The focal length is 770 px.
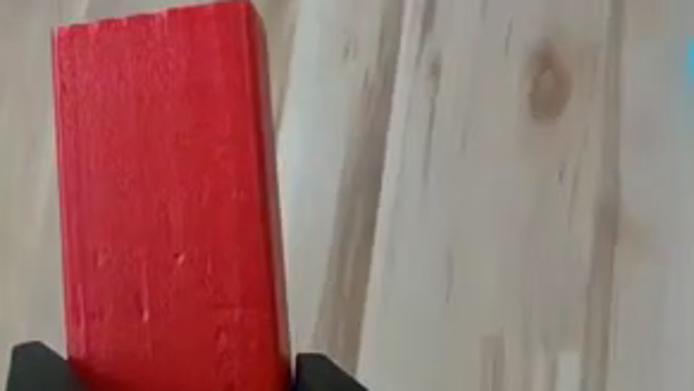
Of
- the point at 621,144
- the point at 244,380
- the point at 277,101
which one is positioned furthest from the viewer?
the point at 621,144

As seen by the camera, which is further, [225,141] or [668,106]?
[668,106]

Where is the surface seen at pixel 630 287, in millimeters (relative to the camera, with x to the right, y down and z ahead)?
(112, 38, 330)

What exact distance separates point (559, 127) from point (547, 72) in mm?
24

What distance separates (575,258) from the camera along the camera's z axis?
1.078ft

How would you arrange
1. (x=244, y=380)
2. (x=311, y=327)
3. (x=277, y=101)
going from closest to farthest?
(x=244, y=380) → (x=311, y=327) → (x=277, y=101)

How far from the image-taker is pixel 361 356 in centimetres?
30.1

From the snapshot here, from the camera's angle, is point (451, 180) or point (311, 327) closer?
point (311, 327)

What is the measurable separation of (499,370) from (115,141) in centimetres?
24.4

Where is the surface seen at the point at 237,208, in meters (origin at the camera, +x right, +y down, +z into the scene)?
(-0.014, 0.002, 0.094)

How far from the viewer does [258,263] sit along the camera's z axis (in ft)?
0.307

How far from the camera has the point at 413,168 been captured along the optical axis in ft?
1.069

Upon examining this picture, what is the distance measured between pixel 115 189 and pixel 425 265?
0.757ft

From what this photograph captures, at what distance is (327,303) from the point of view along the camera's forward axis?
304 mm

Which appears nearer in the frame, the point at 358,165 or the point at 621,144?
the point at 358,165

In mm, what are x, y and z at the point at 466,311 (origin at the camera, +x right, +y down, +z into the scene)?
(46, 46, 314)

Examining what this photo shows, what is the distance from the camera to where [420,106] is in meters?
0.333

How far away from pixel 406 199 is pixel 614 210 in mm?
86

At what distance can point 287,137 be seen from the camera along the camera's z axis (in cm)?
31.9

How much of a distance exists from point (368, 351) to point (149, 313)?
0.712 ft

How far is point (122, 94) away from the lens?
96 millimetres

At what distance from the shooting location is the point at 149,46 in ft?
0.319
